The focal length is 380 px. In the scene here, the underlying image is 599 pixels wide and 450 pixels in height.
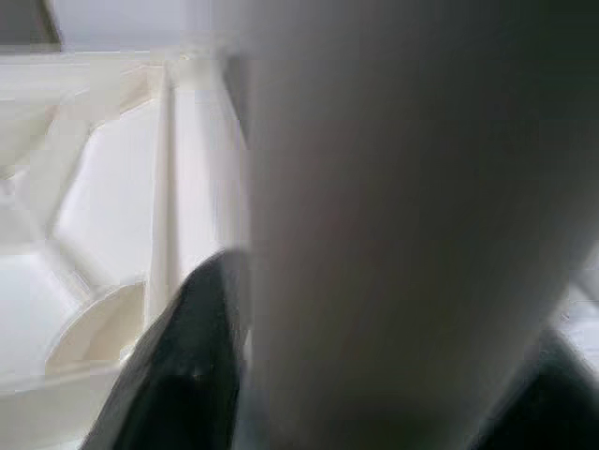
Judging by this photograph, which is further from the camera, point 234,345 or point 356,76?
point 234,345

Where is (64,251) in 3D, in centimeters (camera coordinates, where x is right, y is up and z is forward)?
(-10.8, -1.4, 17.3)

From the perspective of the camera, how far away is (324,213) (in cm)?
4.6

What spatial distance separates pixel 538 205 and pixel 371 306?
2.5cm

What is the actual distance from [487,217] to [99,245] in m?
0.175

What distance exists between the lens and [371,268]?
0.170ft

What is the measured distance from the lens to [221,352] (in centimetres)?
6.4

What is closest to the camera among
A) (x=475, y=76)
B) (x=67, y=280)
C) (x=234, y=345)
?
(x=475, y=76)

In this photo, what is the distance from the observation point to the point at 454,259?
0.155 feet

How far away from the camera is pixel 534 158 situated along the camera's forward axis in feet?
0.124

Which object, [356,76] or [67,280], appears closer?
[356,76]

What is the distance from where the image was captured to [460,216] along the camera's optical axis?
0.043m

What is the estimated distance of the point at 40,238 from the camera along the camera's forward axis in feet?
0.610

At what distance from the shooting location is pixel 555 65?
3.4cm

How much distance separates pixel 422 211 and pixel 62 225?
0.203 metres

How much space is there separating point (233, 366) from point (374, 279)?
3.0 centimetres

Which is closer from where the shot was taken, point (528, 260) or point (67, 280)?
point (528, 260)

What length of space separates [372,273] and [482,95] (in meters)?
0.026

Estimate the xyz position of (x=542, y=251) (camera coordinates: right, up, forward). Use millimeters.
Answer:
(28, -4, 44)

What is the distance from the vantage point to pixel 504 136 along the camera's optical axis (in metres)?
0.038

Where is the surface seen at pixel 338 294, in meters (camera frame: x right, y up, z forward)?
(0.006, -0.011, 0.055)

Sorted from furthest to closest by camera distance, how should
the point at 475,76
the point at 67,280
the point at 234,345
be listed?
the point at 67,280 → the point at 234,345 → the point at 475,76
